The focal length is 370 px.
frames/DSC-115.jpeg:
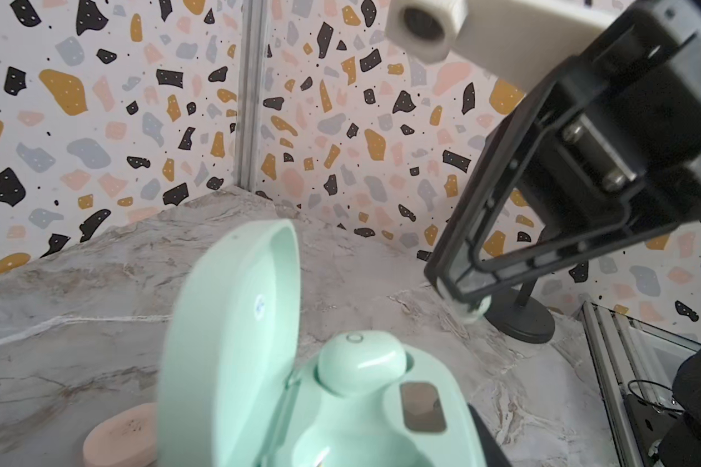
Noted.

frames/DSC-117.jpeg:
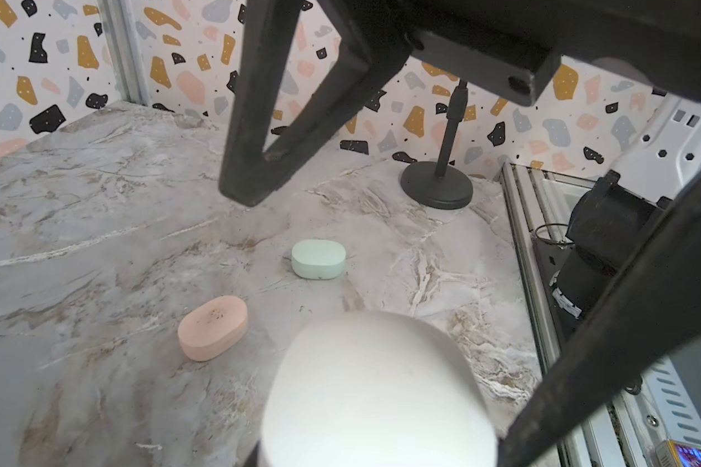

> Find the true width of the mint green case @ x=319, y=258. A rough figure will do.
Approx. 4 centimeters
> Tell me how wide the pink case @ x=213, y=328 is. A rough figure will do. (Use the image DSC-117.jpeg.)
Approx. 4 centimeters
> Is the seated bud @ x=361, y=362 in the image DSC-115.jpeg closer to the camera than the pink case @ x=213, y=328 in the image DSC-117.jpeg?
Yes
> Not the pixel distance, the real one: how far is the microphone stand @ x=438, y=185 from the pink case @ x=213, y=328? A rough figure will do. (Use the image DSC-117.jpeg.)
Approx. 38 centimeters
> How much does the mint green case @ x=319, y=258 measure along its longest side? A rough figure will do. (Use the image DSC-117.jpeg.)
Approx. 6 centimeters
